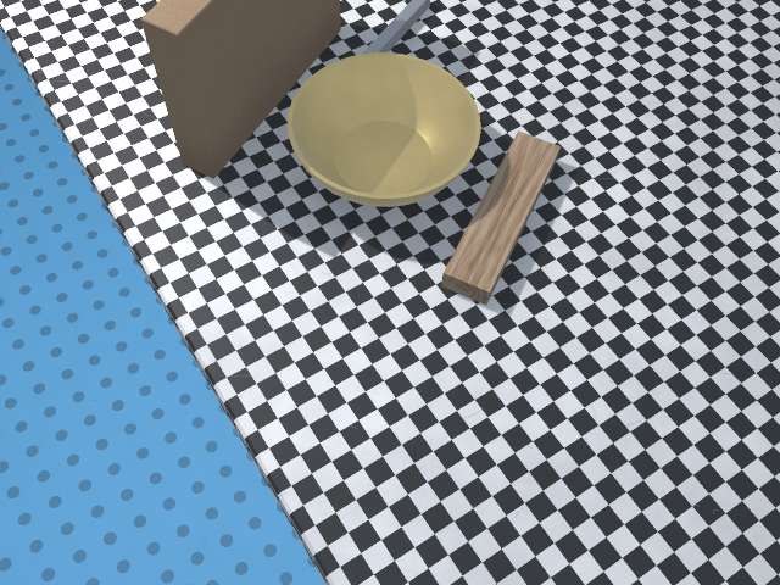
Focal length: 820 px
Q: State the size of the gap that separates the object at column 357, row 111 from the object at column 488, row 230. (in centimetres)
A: 2 centimeters
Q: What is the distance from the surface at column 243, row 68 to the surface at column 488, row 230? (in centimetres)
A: 19 centimeters
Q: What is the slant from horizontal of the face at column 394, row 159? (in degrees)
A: 0°
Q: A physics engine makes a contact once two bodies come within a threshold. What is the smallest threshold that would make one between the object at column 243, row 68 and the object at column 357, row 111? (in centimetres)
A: 3 centimeters
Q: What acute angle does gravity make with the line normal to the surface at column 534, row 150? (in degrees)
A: 0°
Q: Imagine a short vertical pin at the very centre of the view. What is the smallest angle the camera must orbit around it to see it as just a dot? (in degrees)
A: 31°
